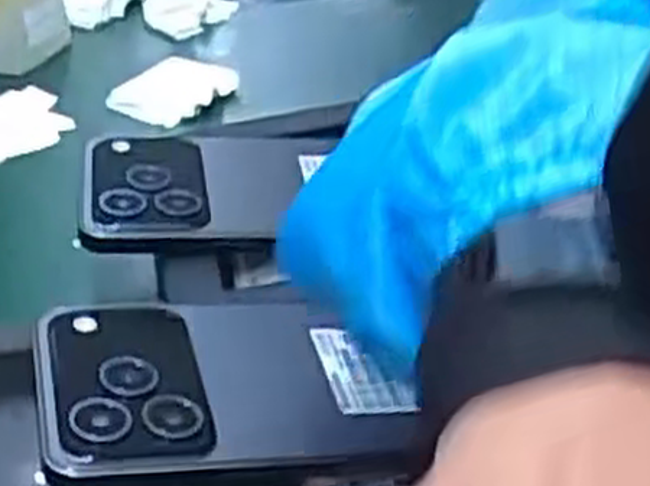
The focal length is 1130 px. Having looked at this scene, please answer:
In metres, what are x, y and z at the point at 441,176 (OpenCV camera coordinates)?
(0.025, -0.014, 0.250)

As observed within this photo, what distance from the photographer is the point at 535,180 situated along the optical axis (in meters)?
0.238

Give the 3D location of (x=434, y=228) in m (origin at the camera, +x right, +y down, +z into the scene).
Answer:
(0.023, -0.003, 0.249)

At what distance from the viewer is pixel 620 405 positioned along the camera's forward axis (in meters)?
0.179

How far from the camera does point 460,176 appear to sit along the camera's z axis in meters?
0.248

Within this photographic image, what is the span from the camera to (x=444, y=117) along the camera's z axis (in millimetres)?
255

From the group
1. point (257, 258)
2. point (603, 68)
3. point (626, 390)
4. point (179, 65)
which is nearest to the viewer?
point (626, 390)

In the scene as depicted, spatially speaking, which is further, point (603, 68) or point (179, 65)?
point (179, 65)

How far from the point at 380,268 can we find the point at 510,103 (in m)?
0.046

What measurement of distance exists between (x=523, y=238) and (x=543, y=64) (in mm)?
51

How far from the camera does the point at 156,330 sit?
0.348 meters

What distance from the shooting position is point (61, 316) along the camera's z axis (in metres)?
0.344

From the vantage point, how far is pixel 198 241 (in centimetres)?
40.3

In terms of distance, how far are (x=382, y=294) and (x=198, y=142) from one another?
0.210 meters

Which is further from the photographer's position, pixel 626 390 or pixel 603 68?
pixel 603 68

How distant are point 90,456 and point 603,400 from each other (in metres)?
0.162

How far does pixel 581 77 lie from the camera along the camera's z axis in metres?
0.249

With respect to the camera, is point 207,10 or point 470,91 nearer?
point 470,91

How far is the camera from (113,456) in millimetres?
300

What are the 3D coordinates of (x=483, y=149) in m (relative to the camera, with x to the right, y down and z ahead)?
(0.033, -0.020, 0.249)

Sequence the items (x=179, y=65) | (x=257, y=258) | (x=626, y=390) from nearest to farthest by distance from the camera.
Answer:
(x=626, y=390) < (x=257, y=258) < (x=179, y=65)

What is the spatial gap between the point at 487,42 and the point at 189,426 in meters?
0.130
